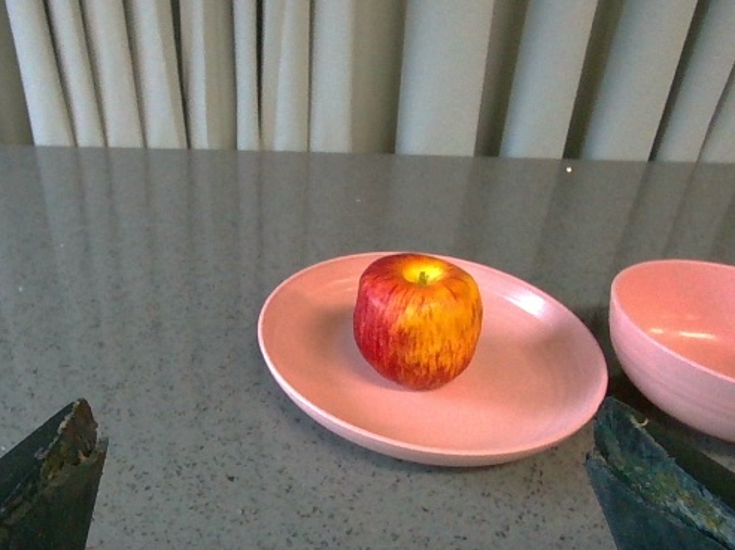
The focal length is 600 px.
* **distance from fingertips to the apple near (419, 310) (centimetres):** 20.5
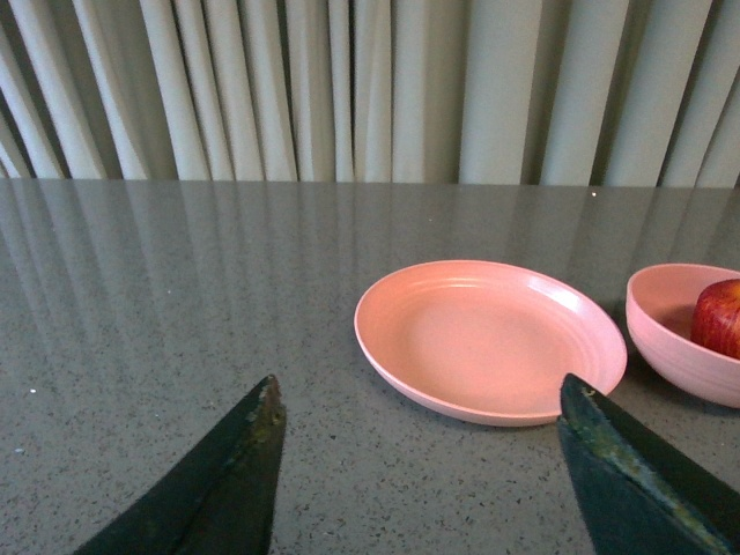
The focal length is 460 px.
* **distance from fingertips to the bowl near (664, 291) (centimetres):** 34.6
